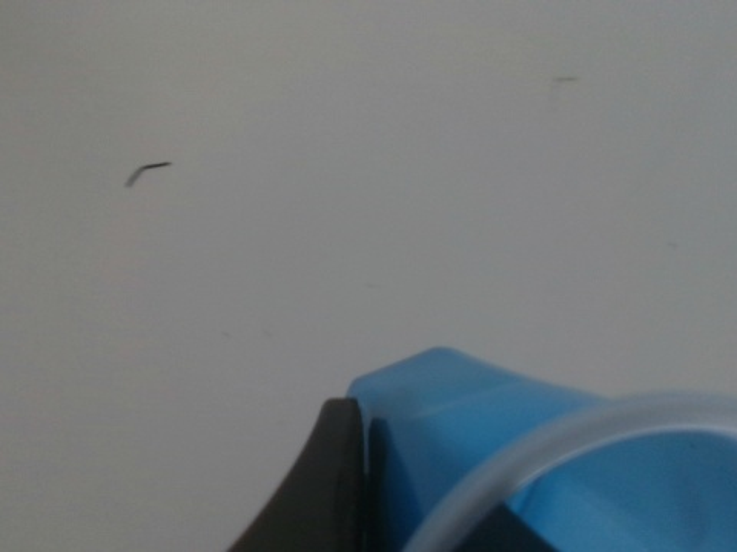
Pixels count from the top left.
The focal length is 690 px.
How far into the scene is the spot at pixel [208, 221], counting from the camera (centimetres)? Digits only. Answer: 23.7
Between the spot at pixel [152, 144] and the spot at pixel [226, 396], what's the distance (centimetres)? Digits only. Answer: 8.9
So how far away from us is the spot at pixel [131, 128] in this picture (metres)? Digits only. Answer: 0.237
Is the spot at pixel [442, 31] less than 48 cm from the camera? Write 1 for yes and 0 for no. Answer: 1
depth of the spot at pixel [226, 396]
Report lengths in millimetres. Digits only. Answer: 235
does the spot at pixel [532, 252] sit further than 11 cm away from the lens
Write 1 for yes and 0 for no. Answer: 1
